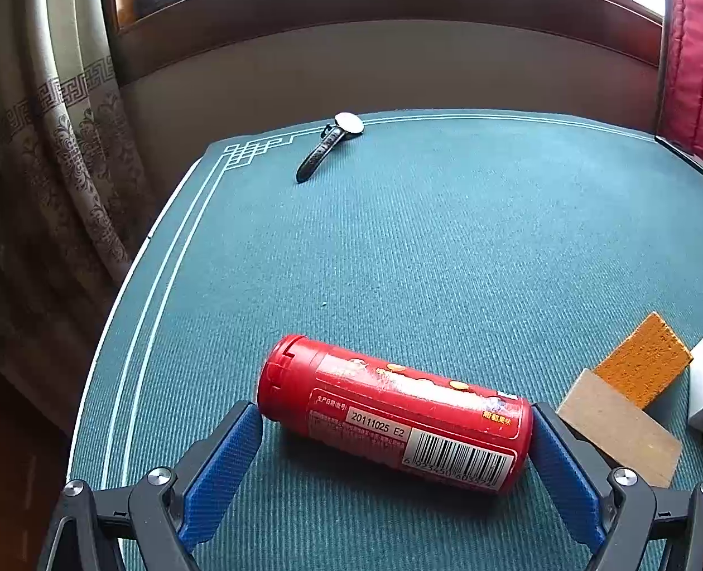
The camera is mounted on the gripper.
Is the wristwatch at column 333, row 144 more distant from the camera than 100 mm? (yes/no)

yes

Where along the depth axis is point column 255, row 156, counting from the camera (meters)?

0.321 m

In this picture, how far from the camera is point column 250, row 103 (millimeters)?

500 mm

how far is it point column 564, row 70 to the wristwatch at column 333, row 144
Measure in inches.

19.9 in

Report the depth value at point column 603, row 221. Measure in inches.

7.6 in

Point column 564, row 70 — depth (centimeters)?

44.6 cm

